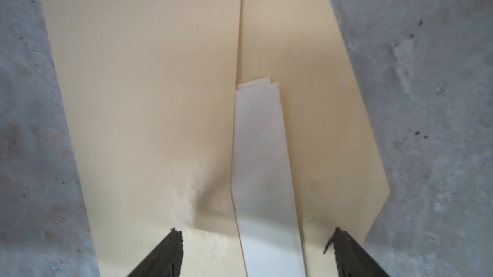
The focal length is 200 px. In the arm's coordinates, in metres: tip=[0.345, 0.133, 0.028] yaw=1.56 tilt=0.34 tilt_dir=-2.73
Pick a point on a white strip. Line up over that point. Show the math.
White strip: at (262, 177)
Spot straight below the gripper: (258, 225)
Error right in the image ≈ 0.003 m
Error up in the image ≈ 0.026 m
Image right, in the arm's axes = (cos(yaw), sin(yaw)) = (cos(1.56), sin(1.56)) = (0.011, 1.000)
Image up, in the arm's axes = (-sin(yaw), cos(yaw)) = (-1.000, 0.011)
Move = error right × image right + error up × image up = 0.003 × (0.011, 1.000) + 0.026 × (-1.000, 0.011) = (-0.026, 0.003) m
New position = tip + move = (0.345, 0.133) + (-0.026, 0.003) = (0.319, 0.136) m
Distance to move = √((-0.026)² + 0.003²) = 0.026 m
Lined up already (within 0.02 m)? 0.026 ≥ 0.02, so no
